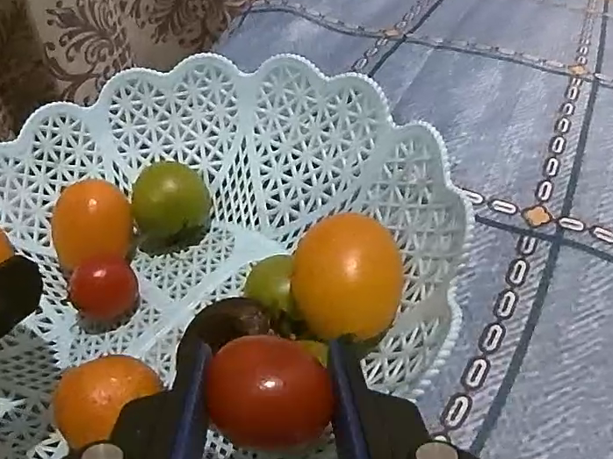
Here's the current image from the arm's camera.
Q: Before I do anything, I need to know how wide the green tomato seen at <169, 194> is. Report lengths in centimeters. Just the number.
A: 3.3
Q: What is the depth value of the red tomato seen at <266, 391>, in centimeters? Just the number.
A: 10.1
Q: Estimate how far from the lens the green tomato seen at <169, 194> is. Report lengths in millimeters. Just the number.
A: 227
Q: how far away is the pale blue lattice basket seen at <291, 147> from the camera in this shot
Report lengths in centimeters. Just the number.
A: 24.0
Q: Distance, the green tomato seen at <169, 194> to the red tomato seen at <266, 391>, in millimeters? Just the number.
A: 139
